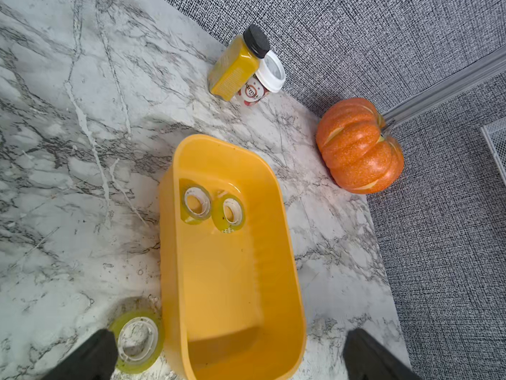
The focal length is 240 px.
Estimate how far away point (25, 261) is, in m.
0.19
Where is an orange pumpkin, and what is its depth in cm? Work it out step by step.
Position in the image: (363, 158)
Edge pixels: (333, 106), (383, 189)
Size in the image = √((383 − 333)² + (189 − 106)²) = 97 px
Physical size ≈ 20.1 cm
Depth = focal length × physical size ÷ size in the image = 240 × 20.1 ÷ 97 = 49.7 cm
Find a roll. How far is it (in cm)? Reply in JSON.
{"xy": [138, 327], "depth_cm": 22.2}
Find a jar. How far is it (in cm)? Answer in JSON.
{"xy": [267, 81], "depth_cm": 38.7}
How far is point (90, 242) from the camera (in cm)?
22.0
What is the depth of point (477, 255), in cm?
54.2
